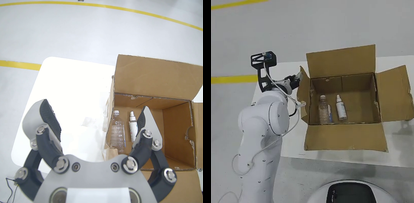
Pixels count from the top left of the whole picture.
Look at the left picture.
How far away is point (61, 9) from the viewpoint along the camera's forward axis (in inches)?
58.08

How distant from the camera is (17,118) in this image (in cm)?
97.6

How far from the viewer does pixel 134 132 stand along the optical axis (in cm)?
40.9

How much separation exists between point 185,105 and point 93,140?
1.327 ft

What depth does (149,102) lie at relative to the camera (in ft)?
1.25

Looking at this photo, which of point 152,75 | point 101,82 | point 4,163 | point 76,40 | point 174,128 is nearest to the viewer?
point 152,75

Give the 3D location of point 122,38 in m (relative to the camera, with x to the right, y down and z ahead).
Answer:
(0.324, -0.951, 1.377)

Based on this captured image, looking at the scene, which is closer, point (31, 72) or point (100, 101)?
point (100, 101)

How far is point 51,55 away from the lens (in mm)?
1219

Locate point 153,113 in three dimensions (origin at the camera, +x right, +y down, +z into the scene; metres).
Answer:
(0.265, 0.061, 0.477)

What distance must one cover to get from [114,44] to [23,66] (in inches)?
51.97

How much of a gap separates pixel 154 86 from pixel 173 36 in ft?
6.14

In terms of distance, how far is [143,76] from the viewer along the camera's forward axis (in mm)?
290

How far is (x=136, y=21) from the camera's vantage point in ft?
4.92

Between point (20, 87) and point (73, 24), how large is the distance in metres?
1.24

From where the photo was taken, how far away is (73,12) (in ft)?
4.82

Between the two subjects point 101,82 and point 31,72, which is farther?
point 31,72

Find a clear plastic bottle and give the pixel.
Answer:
[118, 132]

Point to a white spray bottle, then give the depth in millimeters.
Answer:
[133,127], 415 millimeters
